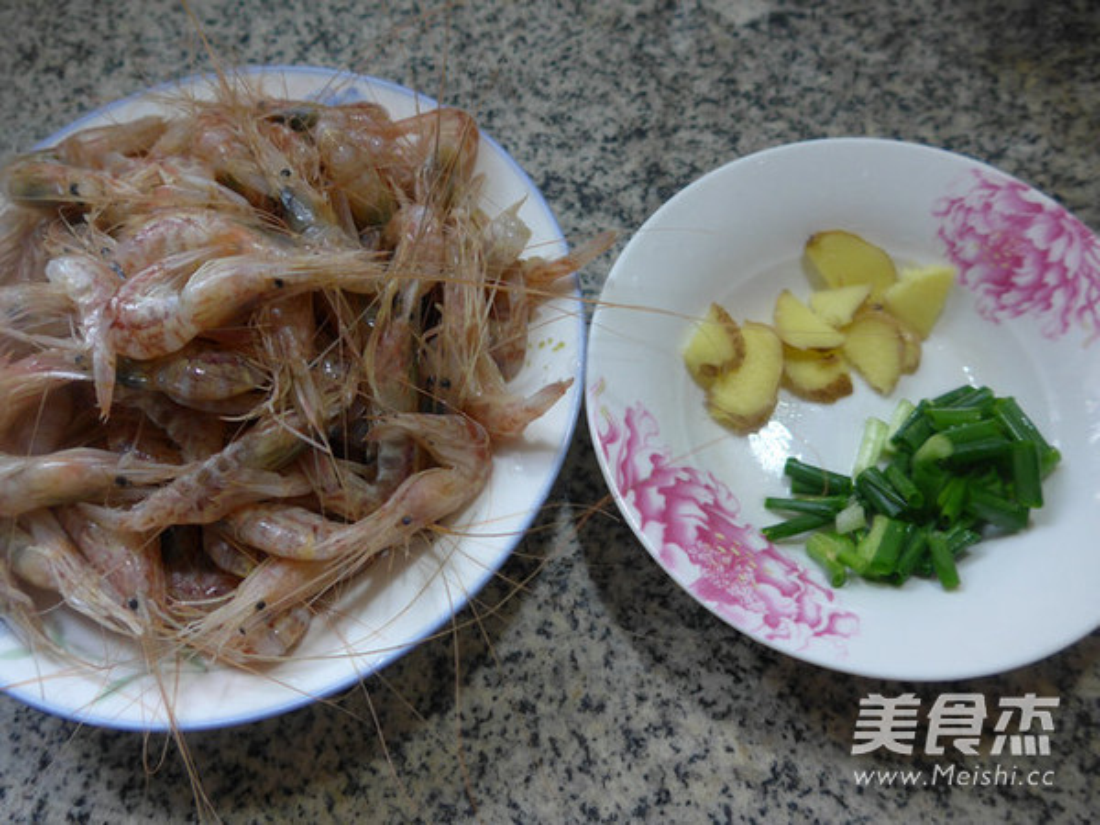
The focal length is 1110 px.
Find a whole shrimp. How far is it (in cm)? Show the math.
Location: (349, 541)
Edges: (195, 648), (484, 431)
Apparent span = √((484 - 195)² + (648 - 431)²) = 361 px
Physical span ≈ 10.5 cm
Depth = focal length · physical span / apparent span = 1110 · 10.5 / 361 = 32.3 cm
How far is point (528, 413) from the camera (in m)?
0.33
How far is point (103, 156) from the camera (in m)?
0.36
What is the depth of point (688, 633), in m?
0.36
